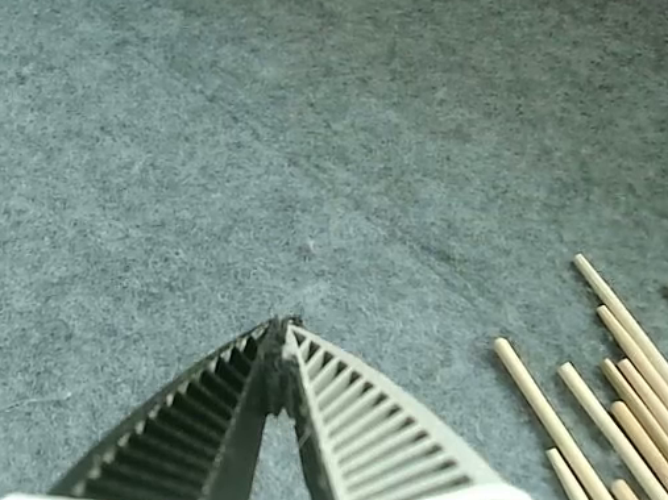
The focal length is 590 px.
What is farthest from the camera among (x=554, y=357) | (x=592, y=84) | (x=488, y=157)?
(x=592, y=84)

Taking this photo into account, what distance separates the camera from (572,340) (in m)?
0.240

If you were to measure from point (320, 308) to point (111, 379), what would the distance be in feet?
0.277

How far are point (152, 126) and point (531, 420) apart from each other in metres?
0.207

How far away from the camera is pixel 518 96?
302mm

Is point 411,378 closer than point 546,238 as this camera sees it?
Yes

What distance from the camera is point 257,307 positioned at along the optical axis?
0.237 metres

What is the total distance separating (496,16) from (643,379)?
204 mm

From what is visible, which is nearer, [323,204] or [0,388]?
[0,388]

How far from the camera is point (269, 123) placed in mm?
285

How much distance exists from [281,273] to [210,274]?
0.029m

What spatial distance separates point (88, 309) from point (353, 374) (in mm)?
156

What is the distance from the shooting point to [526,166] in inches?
11.06

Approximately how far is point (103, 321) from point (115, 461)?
0.155 m

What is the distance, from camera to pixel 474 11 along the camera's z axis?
0.332 metres

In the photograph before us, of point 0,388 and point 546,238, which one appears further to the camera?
point 546,238

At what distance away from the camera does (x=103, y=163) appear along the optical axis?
0.267 m

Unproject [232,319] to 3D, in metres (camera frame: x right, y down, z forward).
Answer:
(-0.040, 0.027, 0.234)

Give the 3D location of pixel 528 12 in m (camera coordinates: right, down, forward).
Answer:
(0.107, -0.130, 0.334)

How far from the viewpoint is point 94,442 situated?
209 millimetres

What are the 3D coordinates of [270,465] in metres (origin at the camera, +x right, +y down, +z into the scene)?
(-0.022, 0.076, 0.209)

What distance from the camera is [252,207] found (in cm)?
26.1

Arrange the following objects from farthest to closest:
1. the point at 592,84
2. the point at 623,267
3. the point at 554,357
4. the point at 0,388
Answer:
the point at 592,84, the point at 623,267, the point at 554,357, the point at 0,388
